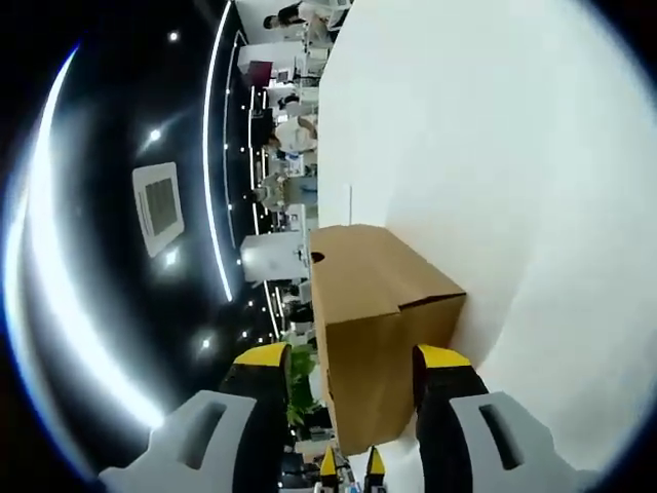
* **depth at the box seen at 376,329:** 4.4 inches
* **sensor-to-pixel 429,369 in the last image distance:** 3.1 inches
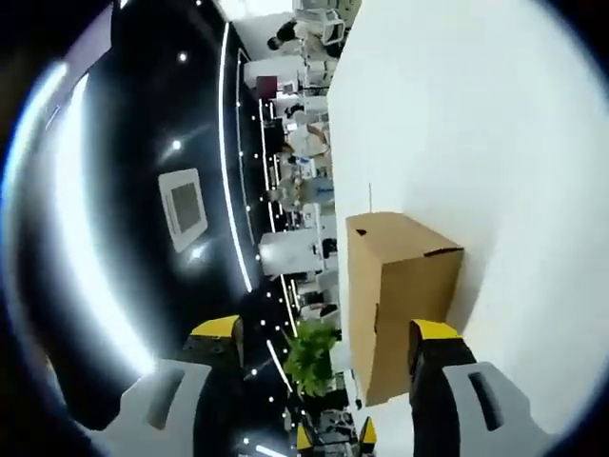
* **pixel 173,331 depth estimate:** 69.7 inches
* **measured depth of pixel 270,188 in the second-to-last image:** 107.8 inches
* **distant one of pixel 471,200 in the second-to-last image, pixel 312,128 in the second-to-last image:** Pixel 312,128 in the second-to-last image
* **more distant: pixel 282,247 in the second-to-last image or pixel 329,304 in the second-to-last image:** Pixel 282,247 in the second-to-last image
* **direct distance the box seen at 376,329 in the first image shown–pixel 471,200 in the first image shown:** 3.8 inches
